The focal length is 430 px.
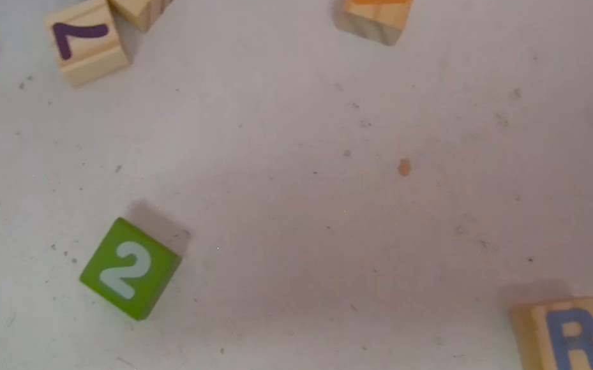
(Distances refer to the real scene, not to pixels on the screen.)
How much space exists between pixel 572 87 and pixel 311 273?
0.154m

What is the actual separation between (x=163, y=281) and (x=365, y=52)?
5.57 inches

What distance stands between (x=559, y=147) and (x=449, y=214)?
0.063m

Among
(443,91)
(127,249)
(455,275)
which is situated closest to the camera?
(127,249)

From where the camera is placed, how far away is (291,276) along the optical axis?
0.191 metres

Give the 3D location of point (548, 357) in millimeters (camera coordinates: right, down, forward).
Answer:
(100, 65, 178)

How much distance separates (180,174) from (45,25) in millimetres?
91

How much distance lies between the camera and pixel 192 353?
0.180 m

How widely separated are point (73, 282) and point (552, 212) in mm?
221

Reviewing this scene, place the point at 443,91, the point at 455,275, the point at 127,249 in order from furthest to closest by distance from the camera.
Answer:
the point at 443,91 > the point at 455,275 > the point at 127,249

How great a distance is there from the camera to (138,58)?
21.1cm

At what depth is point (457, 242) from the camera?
0.201m

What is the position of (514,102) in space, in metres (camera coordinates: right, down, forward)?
(0.104, -0.037, 0.220)

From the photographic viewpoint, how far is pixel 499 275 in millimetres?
199

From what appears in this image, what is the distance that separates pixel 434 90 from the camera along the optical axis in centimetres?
21.9

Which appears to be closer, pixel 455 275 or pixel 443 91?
pixel 455 275

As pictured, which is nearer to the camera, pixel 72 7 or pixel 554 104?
pixel 72 7

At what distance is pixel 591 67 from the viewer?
22.7cm

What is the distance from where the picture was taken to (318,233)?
0.647 ft

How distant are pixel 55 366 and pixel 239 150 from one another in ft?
0.396

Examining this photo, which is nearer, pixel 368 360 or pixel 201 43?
pixel 368 360

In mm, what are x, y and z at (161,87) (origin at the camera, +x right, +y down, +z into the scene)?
(-67, -44, 208)

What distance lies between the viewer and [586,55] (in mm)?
229
